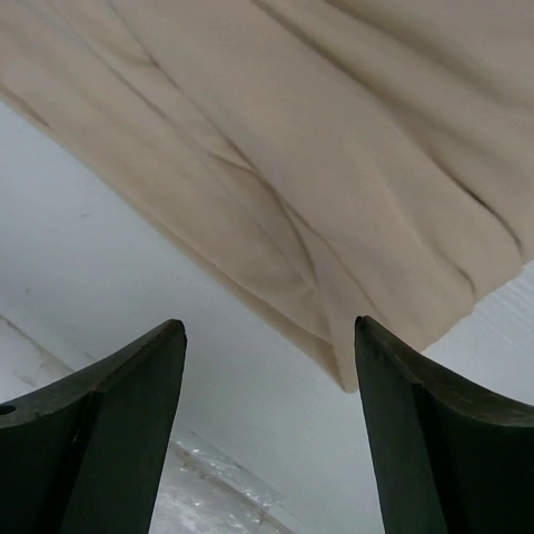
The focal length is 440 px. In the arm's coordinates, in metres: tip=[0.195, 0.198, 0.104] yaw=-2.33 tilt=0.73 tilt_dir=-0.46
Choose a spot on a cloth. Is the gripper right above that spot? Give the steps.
Cloth: at (350, 158)
Spot straight below the gripper: (313, 280)
Error right in the image ~ 0.018 m
Error up in the image ~ 0.060 m
Image right, in the arm's axes = (cos(yaw), sin(yaw)) = (cos(-2.33), sin(-2.33)) = (-0.688, -0.725)
Image up, in the arm's axes = (-sin(yaw), cos(yaw)) = (0.725, -0.688)
Move = error right * image right + error up * image up = 0.018 * (-0.688, -0.725) + 0.060 * (0.725, -0.688) = (0.031, -0.054) m
Target = tip + move = (0.195, 0.198) + (0.031, -0.054) = (0.226, 0.144) m
Distance to move = sqrt(0.031**2 + (-0.054)**2) = 0.062 m
Lined up (within 0.02 m)? 0.062 >= 0.02, so no
